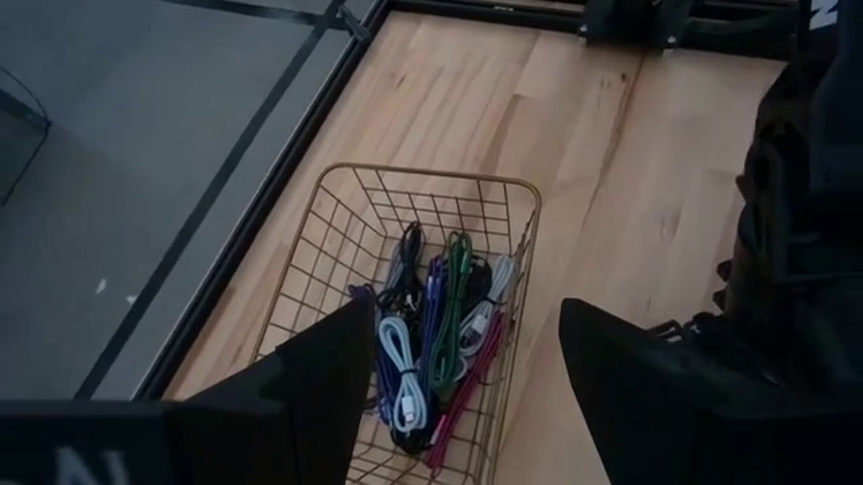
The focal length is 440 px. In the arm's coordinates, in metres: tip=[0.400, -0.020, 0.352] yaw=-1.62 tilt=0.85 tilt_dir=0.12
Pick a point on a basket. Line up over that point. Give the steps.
Basket: at (370, 200)
Going straight down, the gripper lands at: (516, 436)
Error right in the image ≈ -0.150 m
Error up in the image ≈ 0.259 m
Image right, in the arm's axes = (cos(yaw), sin(yaw)) = (cos(-1.62), sin(-1.62)) = (-0.049, -0.999)
Image up, in the arm's axes = (-sin(yaw), cos(yaw)) = (0.999, -0.049)
Move = error right × image right + error up × image up = -0.150 × (-0.049, -0.999) + 0.259 × (0.999, -0.049) = (0.266, 0.137) m
New position = tip + move = (0.400, -0.020) + (0.266, 0.137) = (0.666, 0.117) m
Length of the move = √(0.266² + 0.137²) = 0.299 m
Lined up to begin with (within 0.02 m)? 0.299 ≥ 0.02, so no
